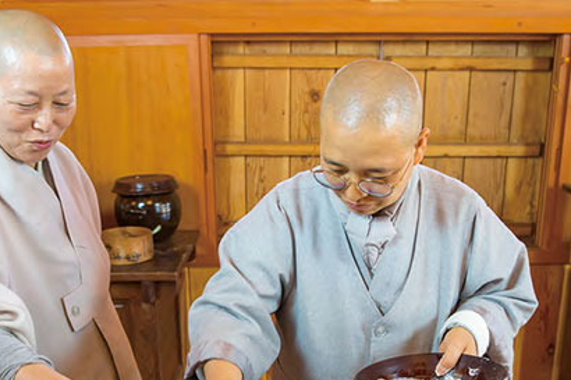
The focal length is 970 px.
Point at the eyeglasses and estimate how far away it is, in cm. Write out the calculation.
Pixel: (361, 184)
Endpoints: (315, 180), (401, 180)
Size in the image = 401 - 315 = 86 px
Physical size ≈ 15.4 cm
Distance from the camera = focal length · physical size / size in the image = 970 · 15.4 / 86 = 173.7 cm
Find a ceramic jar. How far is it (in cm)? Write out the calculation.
Pixel: (148, 203)
Endpoints: (116, 181), (177, 223)
Size in the image = √((177 - 116)² + (223 - 181)²) = 74 px
Physical size ≈ 24.9 cm
Distance from the camera = focal length · physical size / size in the image = 970 · 24.9 / 74 = 326.4 cm
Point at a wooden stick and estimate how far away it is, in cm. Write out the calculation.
Pixel: (400, 60)
Endpoints: (213, 60), (550, 63)
Size in the image = √((550 - 213)² + (63 - 60)²) = 337 px
Physical size ≈ 118.9 cm
Distance from the camera = focal length · physical size / size in the image = 970 · 118.9 / 337 = 342.2 cm
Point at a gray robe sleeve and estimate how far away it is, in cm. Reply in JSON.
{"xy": [244, 297], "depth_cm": 188.0}
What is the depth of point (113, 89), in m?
3.371
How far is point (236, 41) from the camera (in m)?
3.412
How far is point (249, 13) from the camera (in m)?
3.281
